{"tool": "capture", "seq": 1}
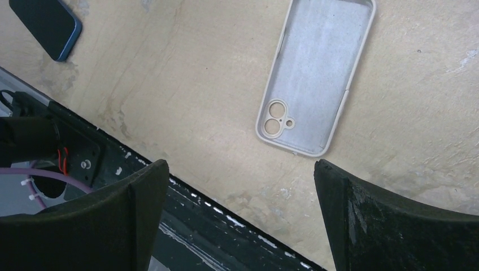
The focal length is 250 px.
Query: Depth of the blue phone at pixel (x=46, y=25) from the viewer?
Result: 35.0 cm
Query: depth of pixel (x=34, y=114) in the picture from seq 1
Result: 37.7 cm
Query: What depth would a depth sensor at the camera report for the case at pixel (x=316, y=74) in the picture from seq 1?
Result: 23.8 cm
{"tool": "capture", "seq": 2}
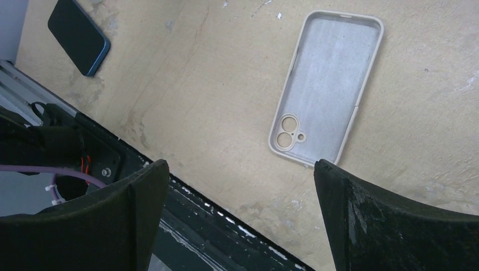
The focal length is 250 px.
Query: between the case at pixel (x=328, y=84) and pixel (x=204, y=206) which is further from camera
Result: pixel (x=204, y=206)
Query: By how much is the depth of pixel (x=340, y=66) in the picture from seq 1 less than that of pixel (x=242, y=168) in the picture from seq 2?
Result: 6.1 cm
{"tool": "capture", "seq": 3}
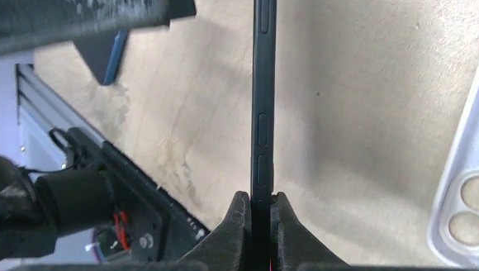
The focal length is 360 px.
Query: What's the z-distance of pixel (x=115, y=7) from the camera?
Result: 10.3 cm
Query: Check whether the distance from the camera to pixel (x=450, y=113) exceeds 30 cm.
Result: no
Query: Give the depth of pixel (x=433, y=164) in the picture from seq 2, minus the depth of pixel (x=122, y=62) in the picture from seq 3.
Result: -13.2 cm
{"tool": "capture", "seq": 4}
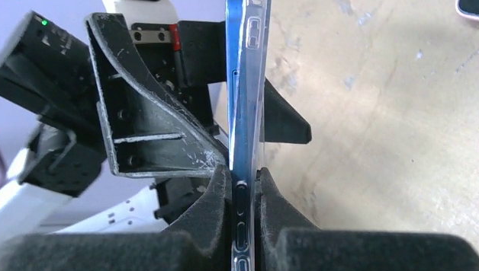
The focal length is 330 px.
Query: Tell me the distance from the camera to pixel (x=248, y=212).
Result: 10.1 cm
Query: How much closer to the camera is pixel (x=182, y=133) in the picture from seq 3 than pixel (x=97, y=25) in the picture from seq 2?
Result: 8.3 cm
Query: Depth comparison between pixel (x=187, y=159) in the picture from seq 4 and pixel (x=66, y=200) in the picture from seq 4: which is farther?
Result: pixel (x=66, y=200) in the picture from seq 4
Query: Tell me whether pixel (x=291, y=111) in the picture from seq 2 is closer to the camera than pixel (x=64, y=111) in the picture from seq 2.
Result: yes
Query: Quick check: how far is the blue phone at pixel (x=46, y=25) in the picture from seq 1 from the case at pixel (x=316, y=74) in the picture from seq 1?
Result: 38.6 cm
